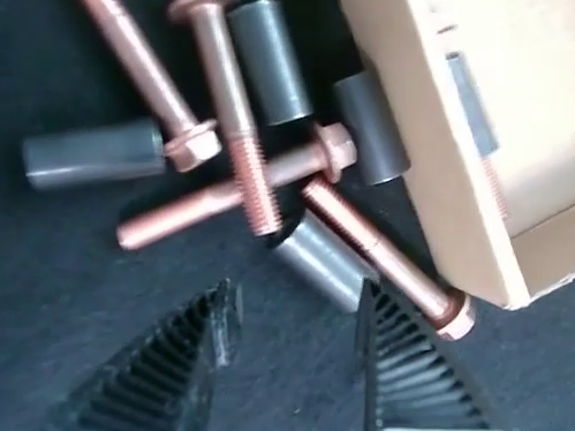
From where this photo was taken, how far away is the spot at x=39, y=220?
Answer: 6.3 in
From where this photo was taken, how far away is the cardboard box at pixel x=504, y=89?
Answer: 7.9 in
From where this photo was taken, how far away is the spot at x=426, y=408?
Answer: 3.5 in
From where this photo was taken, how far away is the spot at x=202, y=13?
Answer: 6.1 in
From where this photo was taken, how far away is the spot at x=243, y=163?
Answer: 6.4 in
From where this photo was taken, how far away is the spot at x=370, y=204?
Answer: 7.8 in
